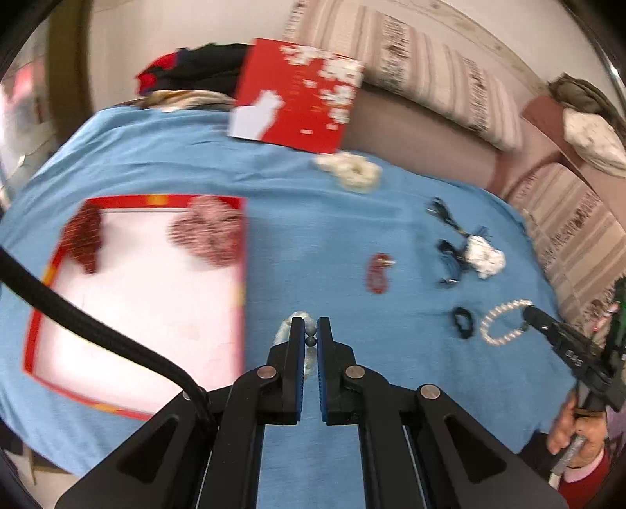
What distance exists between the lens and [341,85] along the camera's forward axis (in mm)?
389

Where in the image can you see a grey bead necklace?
(311,340)

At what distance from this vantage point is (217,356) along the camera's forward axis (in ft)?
0.667

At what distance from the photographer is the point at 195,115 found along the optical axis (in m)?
0.437

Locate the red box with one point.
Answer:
(37, 313)

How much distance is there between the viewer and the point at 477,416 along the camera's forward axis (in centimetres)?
21.3

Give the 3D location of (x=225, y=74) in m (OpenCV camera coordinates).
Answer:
(-0.239, -0.519, 0.485)

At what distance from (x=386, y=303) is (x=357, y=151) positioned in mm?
423

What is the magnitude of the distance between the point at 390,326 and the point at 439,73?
60.3cm

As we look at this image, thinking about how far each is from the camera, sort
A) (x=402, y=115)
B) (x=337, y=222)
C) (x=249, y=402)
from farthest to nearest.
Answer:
(x=402, y=115) → (x=337, y=222) → (x=249, y=402)

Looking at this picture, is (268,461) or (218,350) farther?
(218,350)

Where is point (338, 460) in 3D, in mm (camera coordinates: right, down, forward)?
(26, 188, 169)

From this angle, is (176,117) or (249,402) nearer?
(249,402)

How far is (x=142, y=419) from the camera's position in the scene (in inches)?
5.18

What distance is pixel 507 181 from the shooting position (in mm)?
595

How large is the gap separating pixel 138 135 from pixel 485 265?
2.517 feet

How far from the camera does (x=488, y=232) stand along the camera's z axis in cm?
47.7

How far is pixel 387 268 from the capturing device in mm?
329

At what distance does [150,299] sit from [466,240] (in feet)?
1.812
